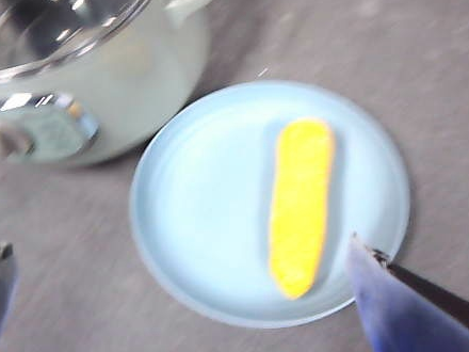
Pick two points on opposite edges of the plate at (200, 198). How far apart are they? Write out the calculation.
Actual size ≈ 19.9 cm
Edge pixels: (177, 298), (359, 108)
Apparent size = √((359 - 177)² + (298 - 108)²) = 263 px
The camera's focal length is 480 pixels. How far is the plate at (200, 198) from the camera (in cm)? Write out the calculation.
Distance = focal length · actual size / apparent size = 480 · 19.9 / 263 = 36.3 cm
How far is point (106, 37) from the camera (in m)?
0.314
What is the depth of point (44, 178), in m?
0.432
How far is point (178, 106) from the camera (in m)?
0.402
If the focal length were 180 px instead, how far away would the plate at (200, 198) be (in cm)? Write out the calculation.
Distance = focal length · actual size / apparent size = 180 · 19.9 / 263 = 13.6 cm
